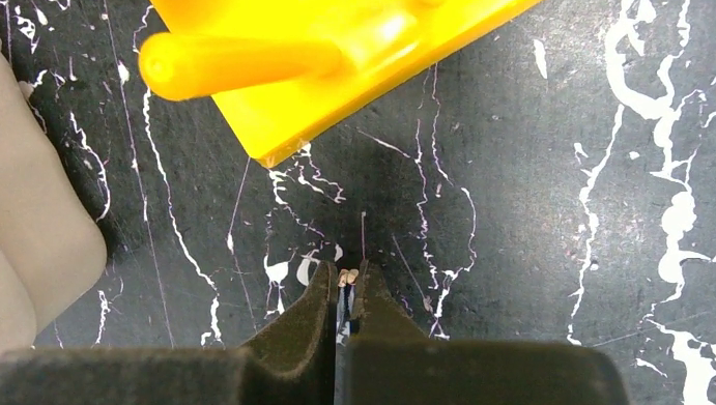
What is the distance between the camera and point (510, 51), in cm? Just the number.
12.2
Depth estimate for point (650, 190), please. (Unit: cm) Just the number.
12.5
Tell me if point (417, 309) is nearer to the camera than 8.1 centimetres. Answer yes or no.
no
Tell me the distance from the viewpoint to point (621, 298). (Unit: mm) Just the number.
136
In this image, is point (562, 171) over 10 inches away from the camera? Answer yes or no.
no
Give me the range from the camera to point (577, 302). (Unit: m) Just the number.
0.140
